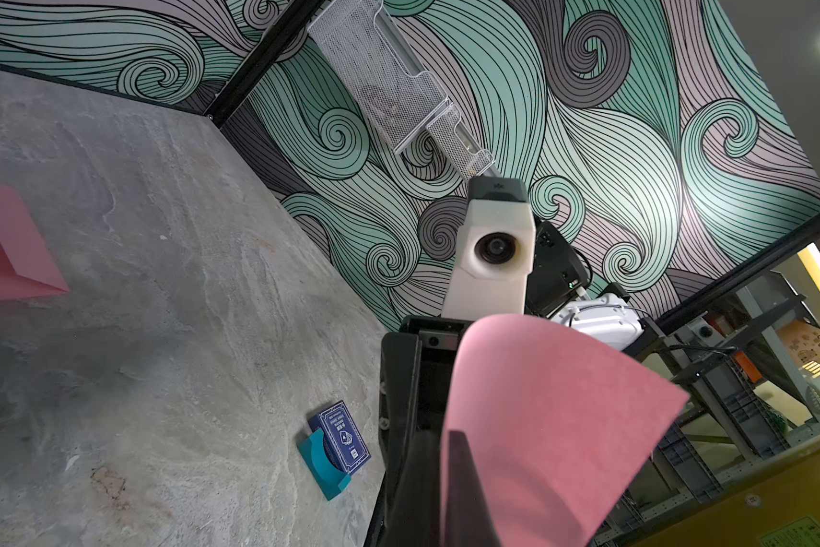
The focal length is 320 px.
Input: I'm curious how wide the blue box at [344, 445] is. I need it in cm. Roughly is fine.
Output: The true width of the blue box at [344, 445] is 6 cm.
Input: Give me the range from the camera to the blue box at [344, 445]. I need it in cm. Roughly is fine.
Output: From the lens, the blue box at [344, 445] is about 45 cm away.
